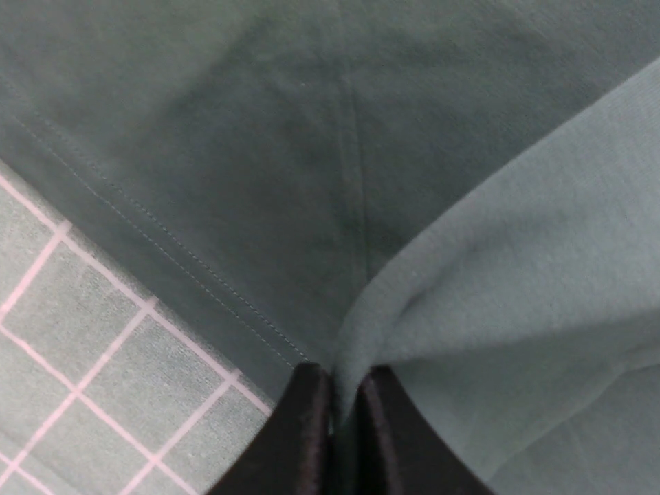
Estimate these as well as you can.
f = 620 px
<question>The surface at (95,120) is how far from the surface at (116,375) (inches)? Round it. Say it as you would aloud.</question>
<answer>Four inches.</answer>
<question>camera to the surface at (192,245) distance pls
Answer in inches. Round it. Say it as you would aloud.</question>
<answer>Eight inches.</answer>
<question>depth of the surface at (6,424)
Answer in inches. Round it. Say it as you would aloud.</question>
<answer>Ten inches.</answer>
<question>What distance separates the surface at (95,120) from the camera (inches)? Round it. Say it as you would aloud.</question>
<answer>Eight inches.</answer>
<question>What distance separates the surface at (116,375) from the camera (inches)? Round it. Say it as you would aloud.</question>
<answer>Nine inches.</answer>
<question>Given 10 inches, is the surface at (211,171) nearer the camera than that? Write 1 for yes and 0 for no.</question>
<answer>1</answer>
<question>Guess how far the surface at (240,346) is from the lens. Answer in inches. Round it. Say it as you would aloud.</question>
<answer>Eight inches.</answer>
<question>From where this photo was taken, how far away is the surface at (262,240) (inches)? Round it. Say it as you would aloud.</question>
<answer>Eight inches.</answer>
